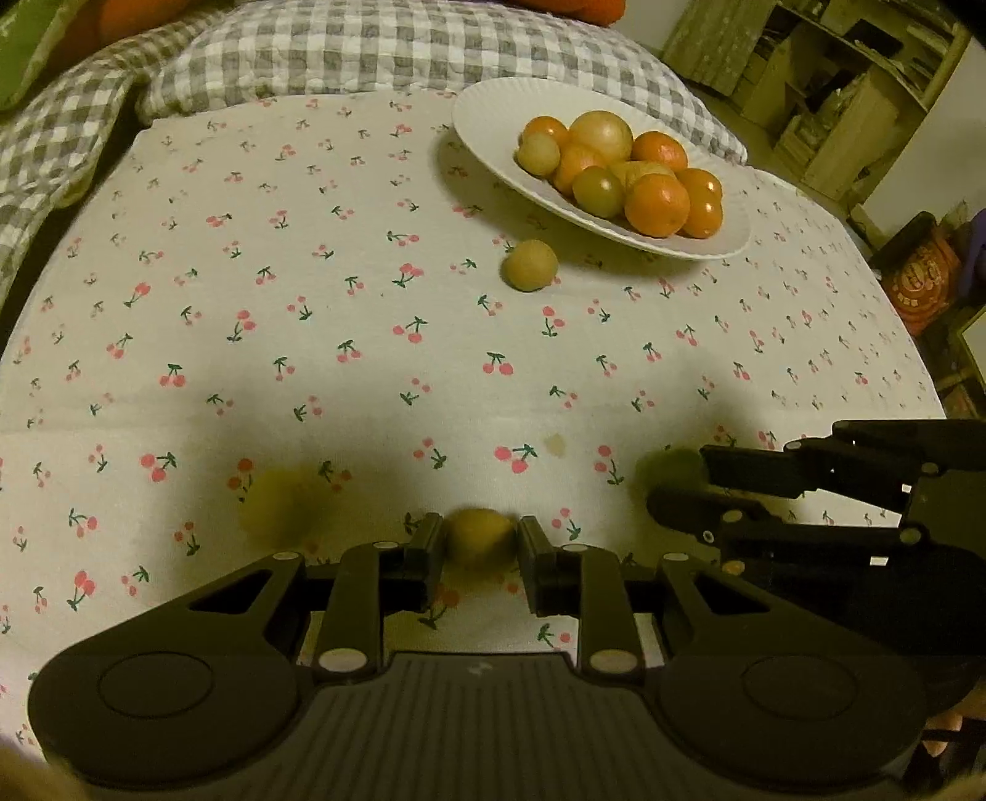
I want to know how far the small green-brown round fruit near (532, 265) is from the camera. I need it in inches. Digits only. 8.7
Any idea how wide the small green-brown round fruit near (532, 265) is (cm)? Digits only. 2.5
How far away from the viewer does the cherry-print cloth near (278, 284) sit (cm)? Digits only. 21.0
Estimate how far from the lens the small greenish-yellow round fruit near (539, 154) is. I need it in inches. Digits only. 9.4
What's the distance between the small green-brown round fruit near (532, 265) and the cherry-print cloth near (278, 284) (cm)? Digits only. 12.9
